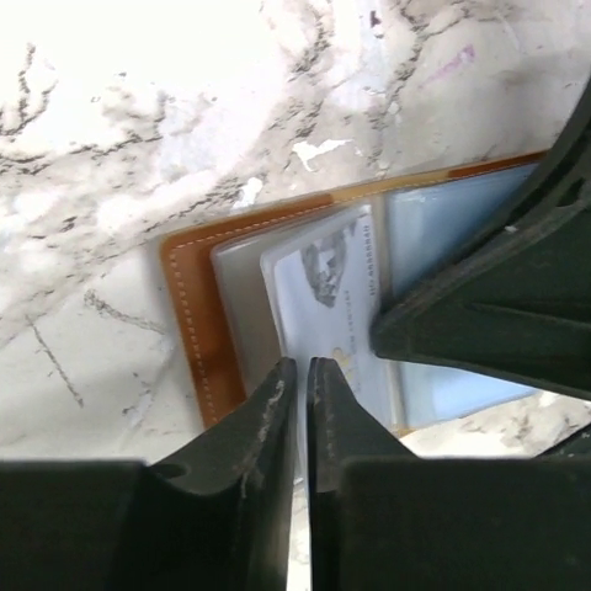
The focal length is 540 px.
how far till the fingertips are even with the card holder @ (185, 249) Around 3.2 centimeters forward.
